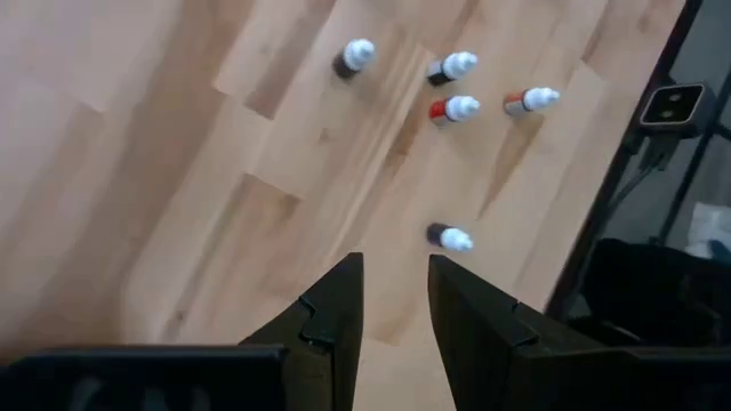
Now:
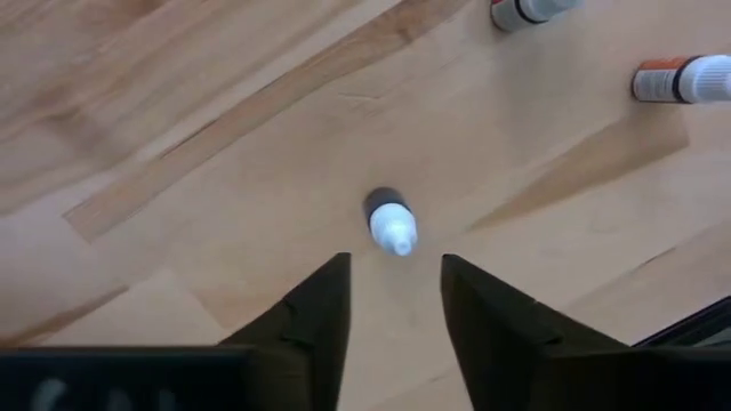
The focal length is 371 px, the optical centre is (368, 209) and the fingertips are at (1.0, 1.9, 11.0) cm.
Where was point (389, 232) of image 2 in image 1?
[459, 242]
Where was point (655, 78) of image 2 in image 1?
[514, 105]
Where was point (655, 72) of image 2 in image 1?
[512, 103]
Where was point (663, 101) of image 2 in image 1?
[522, 112]
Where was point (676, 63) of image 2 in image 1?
[519, 96]
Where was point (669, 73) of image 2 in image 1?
[519, 102]
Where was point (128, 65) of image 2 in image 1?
[294, 245]
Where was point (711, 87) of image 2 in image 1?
[537, 103]
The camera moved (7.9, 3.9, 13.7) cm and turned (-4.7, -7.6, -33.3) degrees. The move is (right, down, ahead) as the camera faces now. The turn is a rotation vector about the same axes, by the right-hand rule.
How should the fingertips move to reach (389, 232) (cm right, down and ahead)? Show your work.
Match in image 1: (459, 242)
Lens distortion: small
Without the rotation = (459, 242) rotated by (4.7, 7.6, 33.3) degrees = (483, 274)
Disparity in x = 483 - 389 = 94 px
Pixels from centre = 483 - 368 = 115 px
Depth = (focal length * move right - pixels from centre * move ahead) / disparity = (371 * 7.9 - 115 * 13.7) / 94 = (2930.9 - 1575.5) / 94 = 1355.4 / 94 = 14.4 cm
Right of the camera = (x - centre x) * depth / focal length = (389 - 368) * 14.4 / 371 = 0.8 cm
Down from the camera = (y - centre y) * depth / focal length = (232 - 209) * 14.4 / 371 = 0.9 cm
From the fingertips = (right, down, depth) - fingertips = (0.8, 0.9, 14.4) - (1.0, 1.9, 11.0) = (-0.2, -1.0, 3.4) cm
Between the fingers? no
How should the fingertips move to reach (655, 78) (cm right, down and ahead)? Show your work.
Match in image 1: (514, 105)
Lens distortion: small
Without the rotation = (514, 105) rotated by (4.7, 7.6, 33.3) degrees = (621, 186)
Disparity in y = 186 - 78 = 108 px
Pixels from centre = 186 - 209 = -23 px
Depth = (focal length * move down - pixels from centre * move ahead) / disparity = (371 * 3.9 - (-23) * 13.7) / 108 = (1446.9 - (-315.1)) / 108 = 1762 / 108 = 16.3 cm
Right of the camera ~ 12.8 cm
Down from the camera ~ -5.9 cm
From the fingertips = (right, down, depth) - fingertips = (12.8, -5.9, 16.3) - (1.0, 1.9, 11.0) = (11.8, -7.8, 5.3) cm
Between the fingers? no
